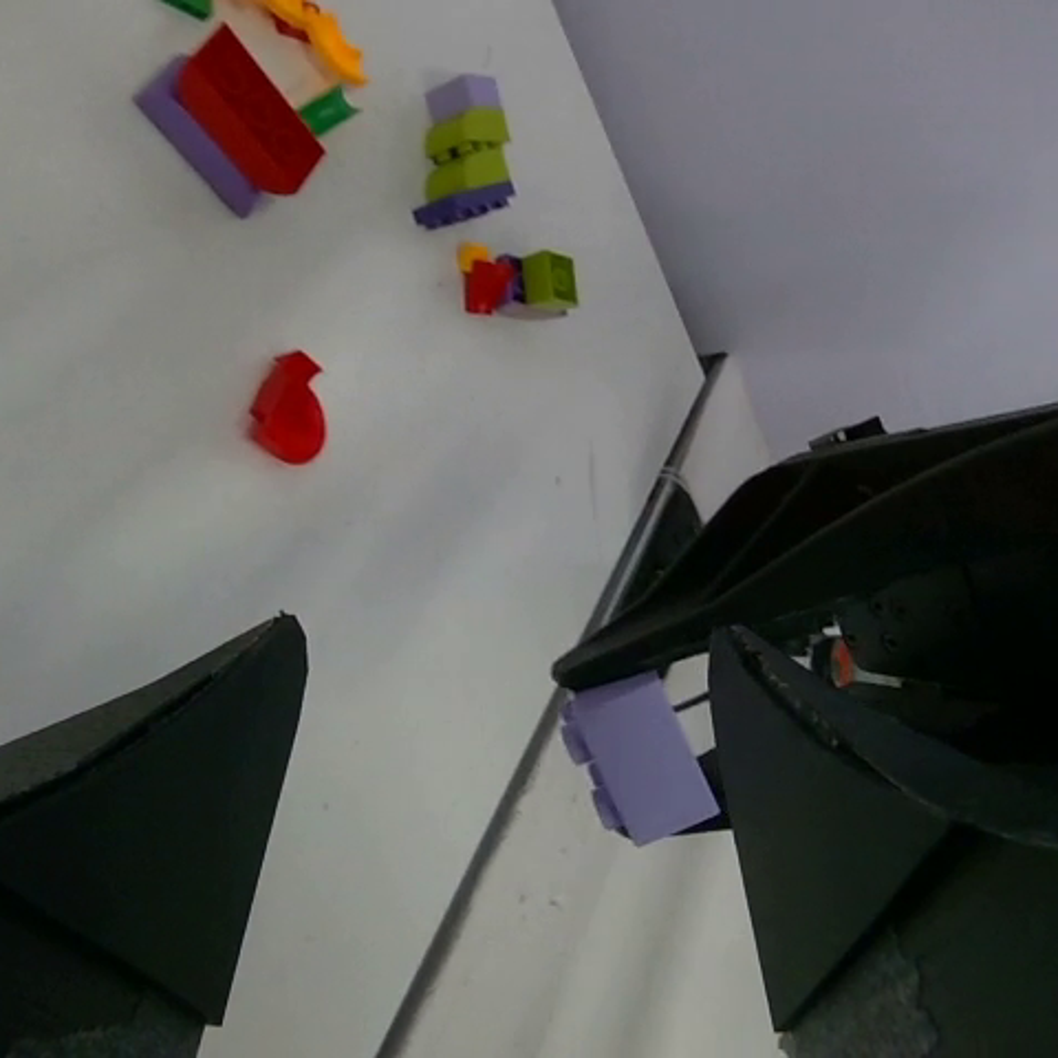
Question: If the small purple plastic brick located at x=651, y=787 were nudged slightly leftward in the image, would it get farther sideways from the small purple lego located at x=448, y=210?
Answer: no

Question: To stop the small purple lego located at x=448, y=210 from being pushed sideways into the small purple plastic brick located at x=651, y=787, which side of the small purple lego located at x=448, y=210 should a stopper go on, left or right, as the camera sees it?
Answer: right

Question: If the items were numbered upward starting from the bottom of the picture, which of the small purple lego located at x=448, y=210 or the small purple plastic brick located at x=651, y=787 gets the smaller number?
Answer: the small purple plastic brick

